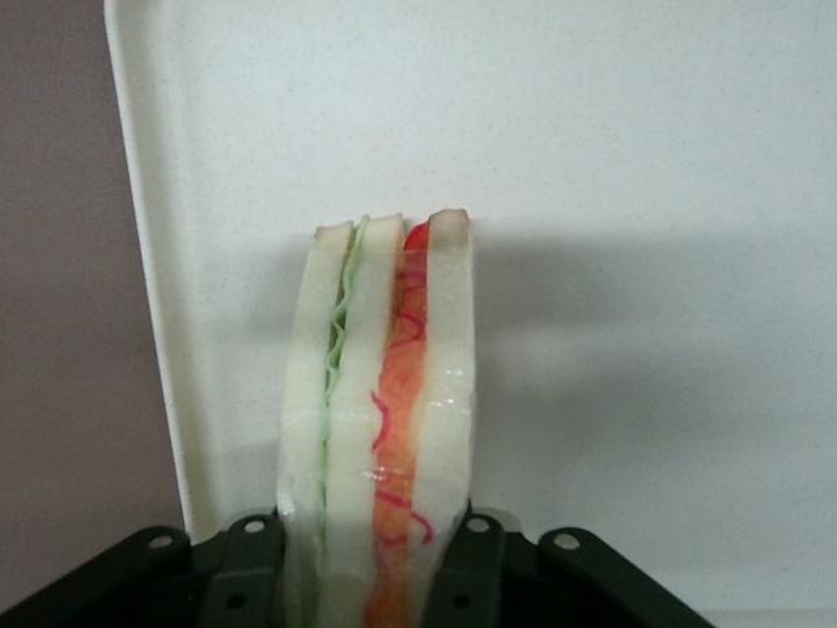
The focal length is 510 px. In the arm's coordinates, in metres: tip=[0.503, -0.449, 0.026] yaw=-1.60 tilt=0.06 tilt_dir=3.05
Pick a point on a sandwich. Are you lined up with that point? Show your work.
Sandwich: at (379, 419)
Where the gripper would land: (384, 483)
Gap right in the picture ≈ 0.002 m
Gap up in the picture ≈ 0.038 m
Picture right, in the arm's axes = (cos(yaw), sin(yaw)) = (cos(-1.60), sin(-1.60)) = (-0.029, -1.000)
Picture up, in the arm's axes = (-sin(yaw), cos(yaw)) = (1.000, -0.029)
Move = gap right · picture right + gap up · picture up = 0.002 · (-0.029, -1.000) + 0.038 · (1.000, -0.029) = (0.038, -0.003) m
Goal = tip + move = (0.503, -0.449) + (0.038, -0.003) = (0.541, -0.452) m
Length of the move = √(0.038² + (-0.003)²) = 0.038 m
Lined up (within 0.02 m)? 0.038 ≥ 0.02, so no
